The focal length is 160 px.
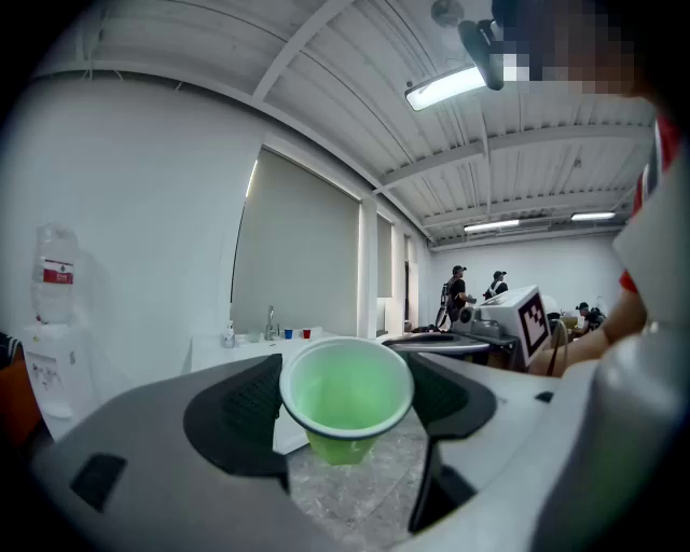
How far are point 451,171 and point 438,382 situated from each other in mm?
2908

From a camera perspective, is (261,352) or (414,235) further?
(414,235)

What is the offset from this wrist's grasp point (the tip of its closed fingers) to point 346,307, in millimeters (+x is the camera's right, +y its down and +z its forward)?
(3, 355, 1913)

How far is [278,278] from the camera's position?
4.569ft

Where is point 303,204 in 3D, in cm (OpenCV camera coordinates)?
(-45.3, -76.6, 163.5)

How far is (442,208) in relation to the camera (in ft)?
9.650

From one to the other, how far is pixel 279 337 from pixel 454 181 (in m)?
3.177

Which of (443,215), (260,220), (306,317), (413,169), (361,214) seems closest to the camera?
(260,220)

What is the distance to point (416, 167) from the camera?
1.849m

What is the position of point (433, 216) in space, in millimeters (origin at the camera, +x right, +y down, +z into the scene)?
(1990, -1343, 3294)

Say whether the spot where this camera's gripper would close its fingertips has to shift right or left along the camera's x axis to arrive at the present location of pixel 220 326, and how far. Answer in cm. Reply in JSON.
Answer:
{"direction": "left", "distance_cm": 82.6}

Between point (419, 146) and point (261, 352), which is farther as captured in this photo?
point (419, 146)

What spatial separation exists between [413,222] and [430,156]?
1.912 meters

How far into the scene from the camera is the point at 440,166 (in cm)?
165.1

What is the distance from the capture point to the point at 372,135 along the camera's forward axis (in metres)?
1.527

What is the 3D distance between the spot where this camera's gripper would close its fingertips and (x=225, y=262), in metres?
1.179

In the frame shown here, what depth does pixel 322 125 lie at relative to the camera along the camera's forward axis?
1393 millimetres

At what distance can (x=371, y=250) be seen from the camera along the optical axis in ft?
7.274

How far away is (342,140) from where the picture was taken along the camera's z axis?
63.36 inches

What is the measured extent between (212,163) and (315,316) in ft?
5.361

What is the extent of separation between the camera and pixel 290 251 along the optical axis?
1500mm

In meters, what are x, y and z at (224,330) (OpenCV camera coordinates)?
(-0.798, 0.364, 0.901)

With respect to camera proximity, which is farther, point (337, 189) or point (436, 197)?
point (436, 197)

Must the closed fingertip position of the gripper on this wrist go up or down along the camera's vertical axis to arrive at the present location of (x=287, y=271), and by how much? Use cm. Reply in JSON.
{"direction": "up", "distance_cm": 9.4}

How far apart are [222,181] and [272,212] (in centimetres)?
51.4

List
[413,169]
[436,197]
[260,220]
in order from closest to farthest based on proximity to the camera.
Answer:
[260,220], [413,169], [436,197]

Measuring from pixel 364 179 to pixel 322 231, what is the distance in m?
1.149
